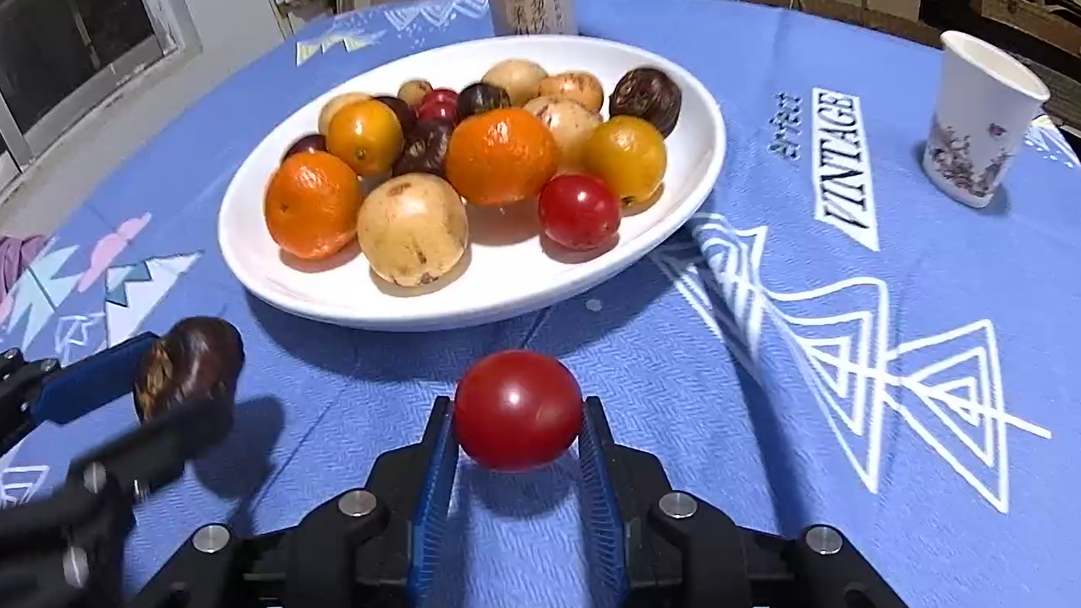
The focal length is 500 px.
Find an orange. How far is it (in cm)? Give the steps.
Position in the image: (500, 157)
Edge pixels: (445, 171), (555, 142)
Size in the image = √((555 − 445)² + (171 − 142)²) = 114 px
Actual size ≈ 4.5 cm
Distance = focal length × actual size ÷ size in the image = 500 × 4.5 ÷ 114 = 19.7 cm
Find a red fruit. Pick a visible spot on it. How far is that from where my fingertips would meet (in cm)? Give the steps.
Where the fingertips would meet: at (523, 422), depth ≈ 12.9 cm
Red fruit: at (518, 403), depth ≈ 11.0 cm
Forward = object depth − fingertip depth = 11.0 − 12.9 = -1.9 cm
Right of the fingertips ≈ -0.1 cm
Down from the fingertips ≈ -1.0 cm
Distance = √(forward² + right² + down²) = √((-1.9)² + (-0.1)² + (-1.0)²) = 2.1 cm
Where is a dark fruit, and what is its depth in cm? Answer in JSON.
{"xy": [647, 92], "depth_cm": 23.0}
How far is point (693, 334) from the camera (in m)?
0.173
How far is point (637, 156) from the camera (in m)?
0.192
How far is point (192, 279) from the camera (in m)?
0.244
